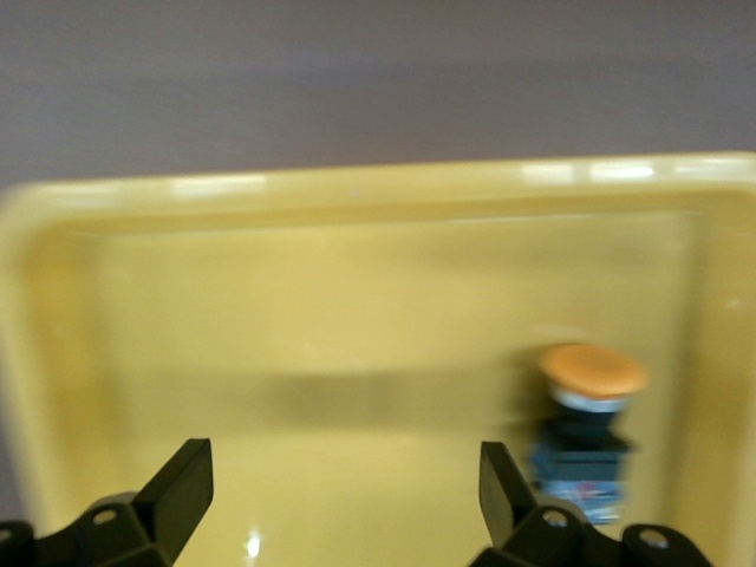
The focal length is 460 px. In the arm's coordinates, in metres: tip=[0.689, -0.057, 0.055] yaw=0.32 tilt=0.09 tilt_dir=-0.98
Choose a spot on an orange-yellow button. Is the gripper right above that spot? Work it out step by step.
Orange-yellow button: at (592, 371)
Spot straight below the gripper: (354, 385)
Offset right in the picture ≈ 0.104 m
Offset up in the picture ≈ 0.014 m
Picture right, in the arm's axes = (cos(yaw), sin(yaw)) = (cos(0.32), sin(0.32)) = (0.949, 0.315)
Picture up, in the arm's axes = (-sin(yaw), cos(yaw)) = (-0.315, 0.949)
Move = offset right · picture right + offset up · picture up = 0.104 · (0.949, 0.315) + 0.014 · (-0.315, 0.949) = (0.094, 0.046) m
Goal = tip + move = (0.689, -0.057) + (0.094, 0.046) = (0.783, -0.011) m
Distance to move = √(0.094² + 0.046²) = 0.105 m
Lined up (within 0.02 m)? 0.105 ≥ 0.02, so no
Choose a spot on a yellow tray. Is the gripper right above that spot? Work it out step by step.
Yellow tray: at (345, 325)
Spot straight below the gripper: (354, 385)
Offset right in the picture ≈ -0.004 m
Offset up in the picture ≈ 0.031 m
Picture right, in the arm's axes = (cos(yaw), sin(yaw)) = (cos(0.32), sin(0.32)) = (0.949, 0.315)
Picture up, in the arm's axes = (-sin(yaw), cos(yaw)) = (-0.315, 0.949)
Move = offset right · picture right + offset up · picture up = -0.004 · (0.949, 0.315) + 0.031 · (-0.315, 0.949) = (-0.014, 0.028) m
Goal = tip + move = (0.689, -0.057) + (-0.014, 0.028) = (0.675, -0.029) m
Distance to move = √((-0.014)² + 0.028²) = 0.031 m
Lined up (within 0.02 m)? 0.031 ≥ 0.02, so no
